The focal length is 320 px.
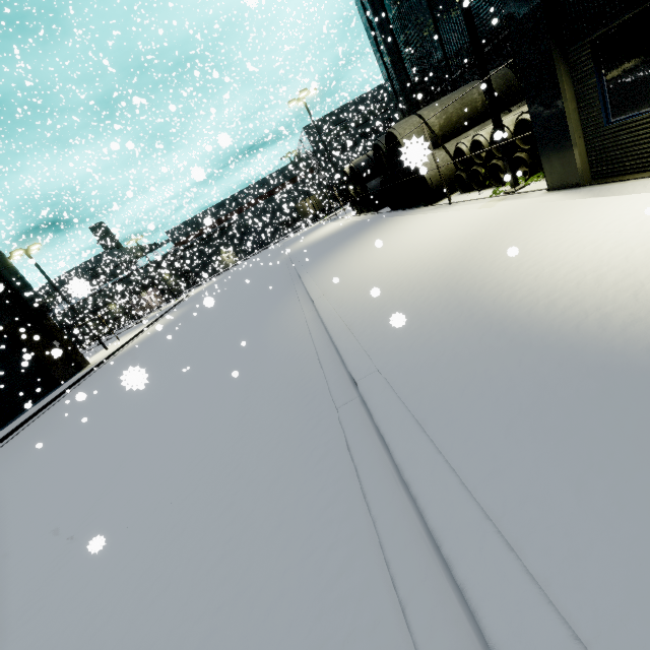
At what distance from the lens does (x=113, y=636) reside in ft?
9.84

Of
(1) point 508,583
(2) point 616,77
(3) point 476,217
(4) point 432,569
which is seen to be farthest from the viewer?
(3) point 476,217

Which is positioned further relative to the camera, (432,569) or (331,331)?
(331,331)

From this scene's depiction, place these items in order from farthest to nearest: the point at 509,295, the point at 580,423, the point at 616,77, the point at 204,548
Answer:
the point at 616,77
the point at 509,295
the point at 204,548
the point at 580,423

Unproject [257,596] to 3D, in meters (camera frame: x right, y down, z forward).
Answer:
(-0.55, 2.23, 2.67)

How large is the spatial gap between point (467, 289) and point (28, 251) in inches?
1337

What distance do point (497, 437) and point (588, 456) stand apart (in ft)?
1.88

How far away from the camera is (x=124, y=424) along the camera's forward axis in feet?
28.0

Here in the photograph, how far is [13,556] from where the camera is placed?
17.2 feet

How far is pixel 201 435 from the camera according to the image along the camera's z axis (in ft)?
18.9

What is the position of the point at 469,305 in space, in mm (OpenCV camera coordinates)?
(2058, -282, 4621)

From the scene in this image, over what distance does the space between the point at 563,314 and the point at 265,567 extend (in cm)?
386

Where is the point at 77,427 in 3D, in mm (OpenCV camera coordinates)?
(-8133, 3357, 10688)

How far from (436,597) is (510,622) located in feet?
1.71

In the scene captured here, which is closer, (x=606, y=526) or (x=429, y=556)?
(x=606, y=526)

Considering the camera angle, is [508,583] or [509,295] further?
[509,295]

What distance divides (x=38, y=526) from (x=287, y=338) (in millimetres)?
5769

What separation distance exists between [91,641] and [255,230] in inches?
2566

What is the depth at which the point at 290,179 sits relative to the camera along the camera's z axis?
202ft

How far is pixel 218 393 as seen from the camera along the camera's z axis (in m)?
7.15

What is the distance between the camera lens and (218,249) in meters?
63.2

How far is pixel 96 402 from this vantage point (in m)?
12.6

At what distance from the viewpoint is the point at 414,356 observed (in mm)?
4145
